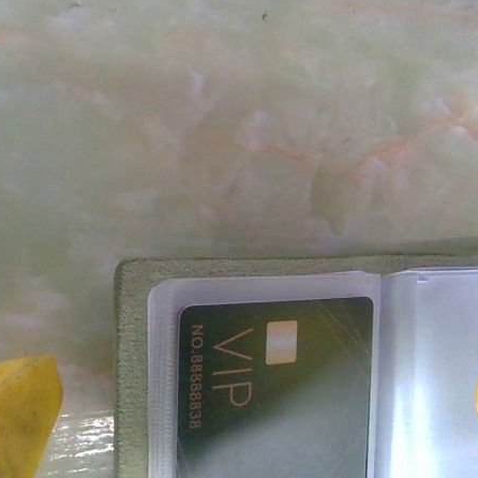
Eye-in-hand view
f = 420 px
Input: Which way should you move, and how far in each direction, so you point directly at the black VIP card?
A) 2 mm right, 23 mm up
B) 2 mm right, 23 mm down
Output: B
